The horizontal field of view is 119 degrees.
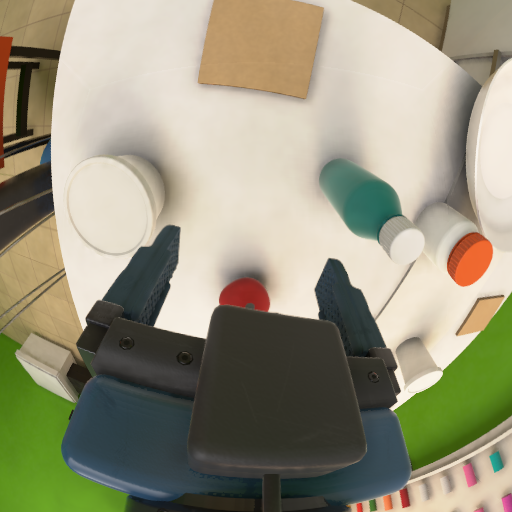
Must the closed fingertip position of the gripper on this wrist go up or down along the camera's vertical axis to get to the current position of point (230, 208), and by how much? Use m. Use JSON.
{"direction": "up", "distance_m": 0.053}

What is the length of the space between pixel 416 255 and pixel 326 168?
13.0 cm

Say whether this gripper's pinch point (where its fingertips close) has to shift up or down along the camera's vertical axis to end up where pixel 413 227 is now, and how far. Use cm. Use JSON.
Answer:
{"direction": "up", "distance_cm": 1.8}

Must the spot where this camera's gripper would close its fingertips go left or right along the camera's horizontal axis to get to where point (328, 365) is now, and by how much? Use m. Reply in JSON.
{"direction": "right", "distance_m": 0.018}

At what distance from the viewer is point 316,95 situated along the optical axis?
0.630ft

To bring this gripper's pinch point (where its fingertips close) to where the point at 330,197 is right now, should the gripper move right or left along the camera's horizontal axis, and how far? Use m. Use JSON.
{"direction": "right", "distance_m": 0.065}

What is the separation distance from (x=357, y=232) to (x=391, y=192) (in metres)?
0.04

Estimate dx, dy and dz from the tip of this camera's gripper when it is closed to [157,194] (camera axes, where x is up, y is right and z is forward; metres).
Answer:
(0.062, -0.092, 0.060)

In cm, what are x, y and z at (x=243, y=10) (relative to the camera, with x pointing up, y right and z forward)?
(21.8, -1.1, 14.1)

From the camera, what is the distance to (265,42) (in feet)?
0.52

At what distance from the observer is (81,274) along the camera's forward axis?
0.31m

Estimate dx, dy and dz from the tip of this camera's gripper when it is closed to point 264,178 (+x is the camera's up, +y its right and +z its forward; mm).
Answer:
(80, 11, 80)

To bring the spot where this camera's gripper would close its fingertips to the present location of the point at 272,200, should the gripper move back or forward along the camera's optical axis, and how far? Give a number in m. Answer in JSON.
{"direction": "forward", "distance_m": 0.093}

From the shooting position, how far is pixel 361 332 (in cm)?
10.2

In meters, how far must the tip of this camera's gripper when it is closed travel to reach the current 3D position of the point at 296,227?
0.12

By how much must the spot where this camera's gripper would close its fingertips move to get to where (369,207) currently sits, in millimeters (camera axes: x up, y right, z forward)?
(33, 74, -16)

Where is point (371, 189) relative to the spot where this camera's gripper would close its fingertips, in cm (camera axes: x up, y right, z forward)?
(4.6, 7.8, -1.2)

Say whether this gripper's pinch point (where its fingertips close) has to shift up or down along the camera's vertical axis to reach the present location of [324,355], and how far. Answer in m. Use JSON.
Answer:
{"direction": "down", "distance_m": 0.018}

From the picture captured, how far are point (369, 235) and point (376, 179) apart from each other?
0.04 metres

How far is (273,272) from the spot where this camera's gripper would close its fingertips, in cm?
14.4
